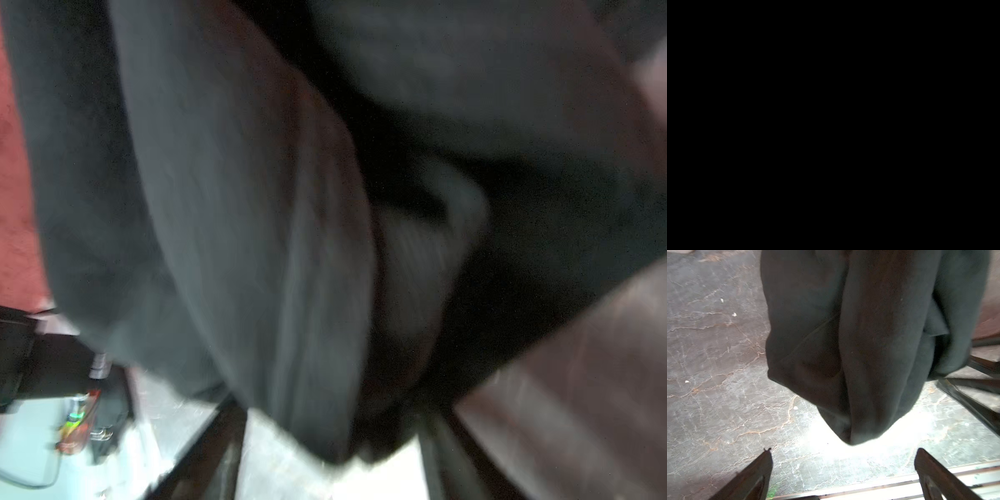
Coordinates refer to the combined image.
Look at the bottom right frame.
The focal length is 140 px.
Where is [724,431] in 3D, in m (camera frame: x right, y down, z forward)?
(-0.194, 0.094, 0.275)

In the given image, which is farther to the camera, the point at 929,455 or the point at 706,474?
the point at 706,474

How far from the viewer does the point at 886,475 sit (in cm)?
27.3

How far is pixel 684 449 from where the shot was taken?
0.912ft

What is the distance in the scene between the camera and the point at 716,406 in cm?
27.2

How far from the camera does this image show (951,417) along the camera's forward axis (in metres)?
0.264

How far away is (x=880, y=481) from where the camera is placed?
274mm

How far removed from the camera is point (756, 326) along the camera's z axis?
0.263m

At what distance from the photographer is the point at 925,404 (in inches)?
10.40

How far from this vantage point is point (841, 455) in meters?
0.273

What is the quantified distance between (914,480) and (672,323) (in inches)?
20.12

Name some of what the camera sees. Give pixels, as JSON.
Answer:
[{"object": "black shorts", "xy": [862, 336]}]

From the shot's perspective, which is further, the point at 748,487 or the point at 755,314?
the point at 755,314

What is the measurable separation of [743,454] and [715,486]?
0.075 metres

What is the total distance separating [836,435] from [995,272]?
16.17 inches

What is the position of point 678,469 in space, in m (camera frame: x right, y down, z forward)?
(-0.275, 0.158, 0.280)

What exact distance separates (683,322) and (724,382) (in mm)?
115

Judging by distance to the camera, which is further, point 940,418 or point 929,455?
point 940,418
